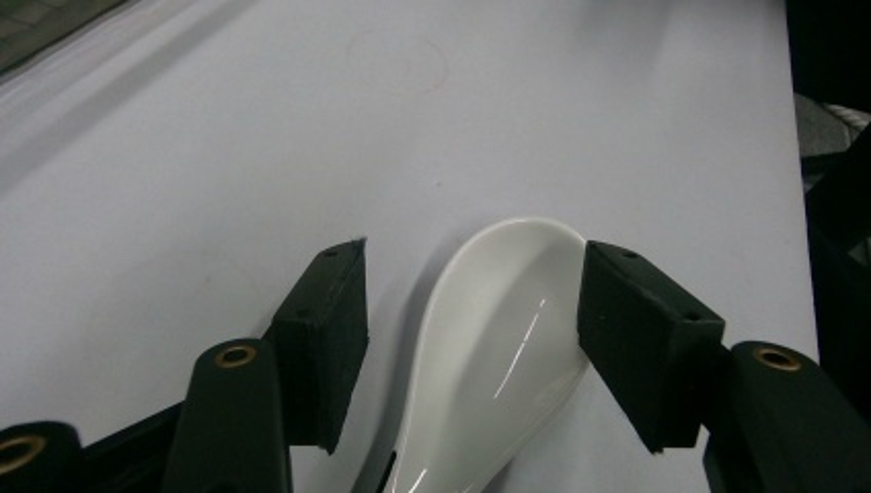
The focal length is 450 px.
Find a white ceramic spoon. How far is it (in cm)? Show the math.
Position in the image: (494, 360)
Edge pixels: (418, 345), (578, 380)
Size in the image = √((578 − 418)² + (380 − 345)²) = 164 px
Physical size ≈ 3.8 cm
Distance from the camera = focal length × physical size / size in the image = 450 × 3.8 / 164 = 10.4 cm
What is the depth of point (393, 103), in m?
0.162
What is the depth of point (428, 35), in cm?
18.6
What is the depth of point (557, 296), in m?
0.109
